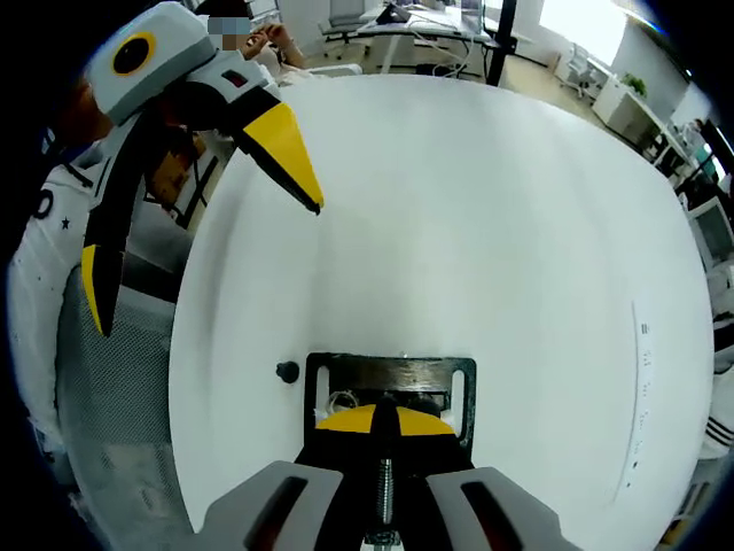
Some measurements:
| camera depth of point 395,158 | 25.8 centimetres |
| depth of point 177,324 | 21.1 centimetres |
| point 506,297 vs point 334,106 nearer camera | Point 506,297 |
